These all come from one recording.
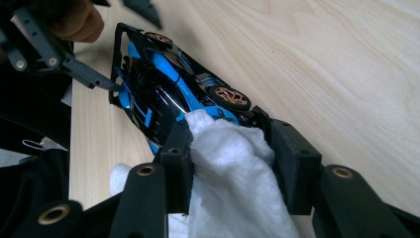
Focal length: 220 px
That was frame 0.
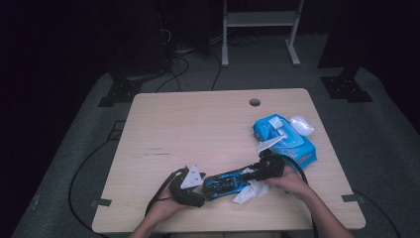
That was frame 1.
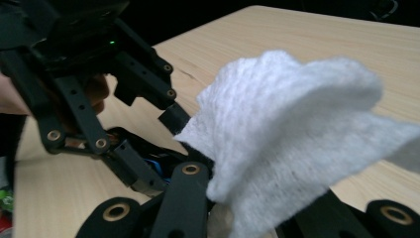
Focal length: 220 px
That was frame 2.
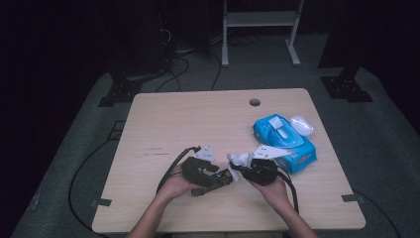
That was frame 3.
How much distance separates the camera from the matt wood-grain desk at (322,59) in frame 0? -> 0.146 m
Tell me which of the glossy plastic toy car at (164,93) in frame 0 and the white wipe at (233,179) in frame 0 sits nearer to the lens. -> the white wipe
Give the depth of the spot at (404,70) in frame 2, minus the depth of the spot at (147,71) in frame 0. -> 0.130 m
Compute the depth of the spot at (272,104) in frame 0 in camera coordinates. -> 0.147 m
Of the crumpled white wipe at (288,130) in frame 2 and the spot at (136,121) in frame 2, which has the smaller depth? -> the crumpled white wipe at (288,130) in frame 2
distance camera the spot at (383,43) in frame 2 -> 0.338 m
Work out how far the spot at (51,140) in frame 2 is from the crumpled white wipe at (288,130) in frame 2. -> 0.116 m
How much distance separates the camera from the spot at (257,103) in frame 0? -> 0.153 m
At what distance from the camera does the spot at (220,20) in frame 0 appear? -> 0.216 m
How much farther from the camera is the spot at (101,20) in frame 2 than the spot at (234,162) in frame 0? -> 0.038 m
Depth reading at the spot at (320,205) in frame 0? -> 0.065 m
